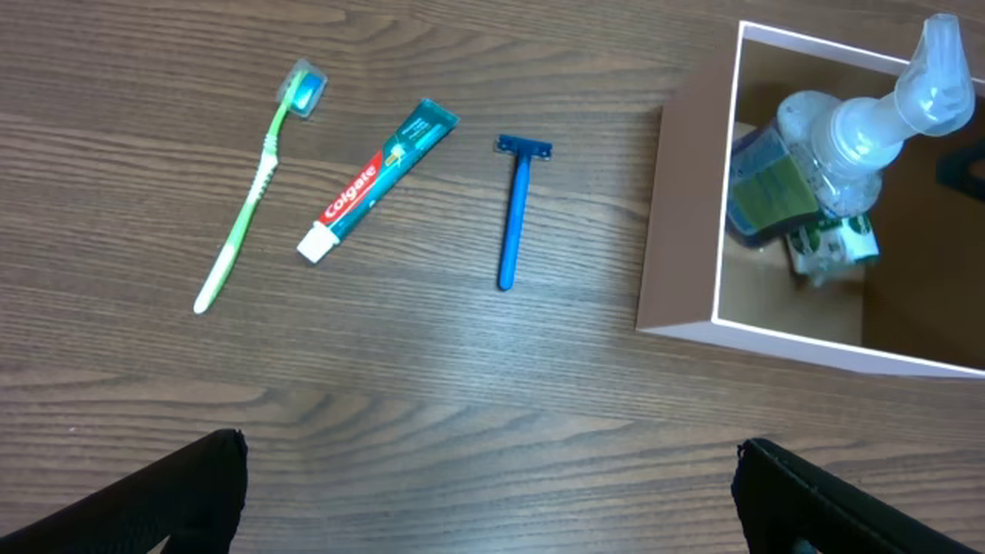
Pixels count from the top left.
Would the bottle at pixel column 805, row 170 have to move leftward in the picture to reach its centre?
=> yes
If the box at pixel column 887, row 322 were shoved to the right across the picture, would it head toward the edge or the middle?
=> the edge
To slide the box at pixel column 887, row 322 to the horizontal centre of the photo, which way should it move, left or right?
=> left
